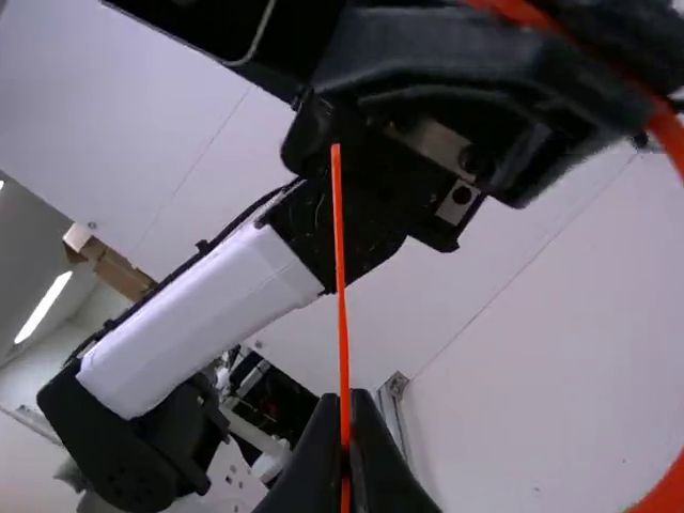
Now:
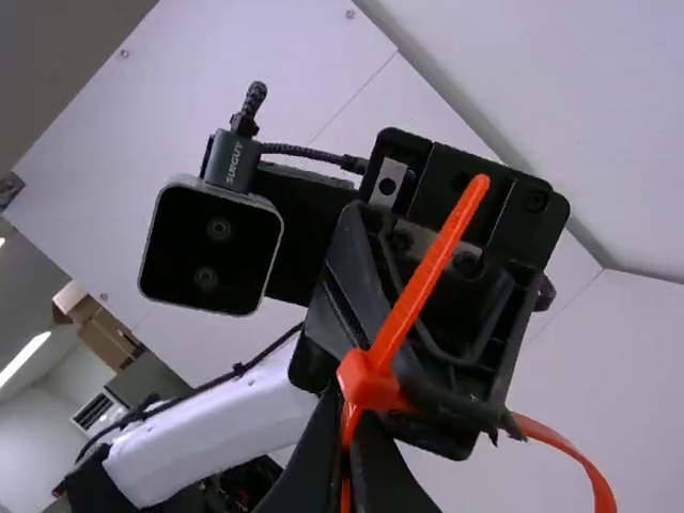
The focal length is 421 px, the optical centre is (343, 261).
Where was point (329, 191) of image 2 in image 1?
moved
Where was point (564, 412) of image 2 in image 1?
[592, 307]
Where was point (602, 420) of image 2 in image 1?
[635, 312]
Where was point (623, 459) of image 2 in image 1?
[660, 350]
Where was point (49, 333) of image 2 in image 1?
[71, 273]
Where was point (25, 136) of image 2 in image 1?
out of view
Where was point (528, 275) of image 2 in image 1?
moved
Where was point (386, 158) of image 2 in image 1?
moved
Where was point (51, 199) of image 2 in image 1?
[12, 121]
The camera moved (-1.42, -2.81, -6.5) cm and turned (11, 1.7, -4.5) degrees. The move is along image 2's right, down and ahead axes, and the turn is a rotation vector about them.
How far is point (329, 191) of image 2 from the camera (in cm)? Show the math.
Match in image 1: it moved, so can't triangulate
Estimated depth ≈ 15.8 cm
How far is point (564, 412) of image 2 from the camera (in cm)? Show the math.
Match in image 1: (592, 307)
Lens distortion: small
Corrected for the turn = (592, 307) rotated by (-11, -1.7, 4.5) degrees = (578, 410)
Shift in x = 578 − 564 = 14 px
Pixels from centre = 578 − 343 = 235 px
Depth = (focal length × move right − pixels from centre × move ahead) ÷ shift = (421 × (-1.42) − 235 × (-6.5)) ÷ 14 = (-597.82 − (-1527.5)) ÷ 14 = 929.68 ÷ 14 = 66.4 cm
